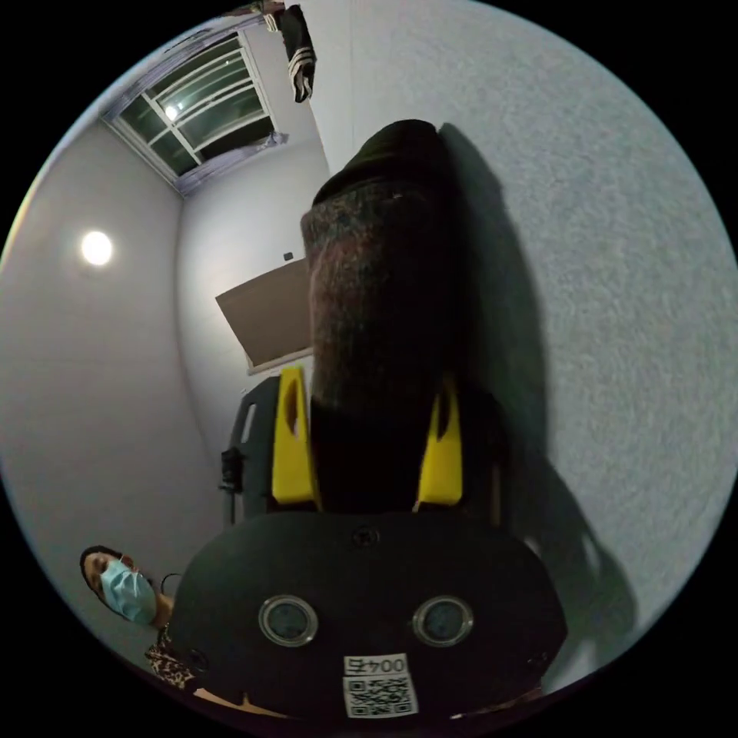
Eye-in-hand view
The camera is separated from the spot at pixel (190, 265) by 2.21 meters.
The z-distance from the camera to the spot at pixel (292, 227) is 2.21 meters.
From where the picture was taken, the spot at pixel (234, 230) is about 2.21 meters away.
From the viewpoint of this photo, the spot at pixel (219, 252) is 2.23 meters away.
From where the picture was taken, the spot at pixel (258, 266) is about 2.26 meters away.
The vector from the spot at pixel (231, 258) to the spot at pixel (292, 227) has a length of 0.92 meters.
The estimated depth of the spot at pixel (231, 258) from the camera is 2.25 meters.
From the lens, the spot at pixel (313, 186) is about 2.13 meters away.
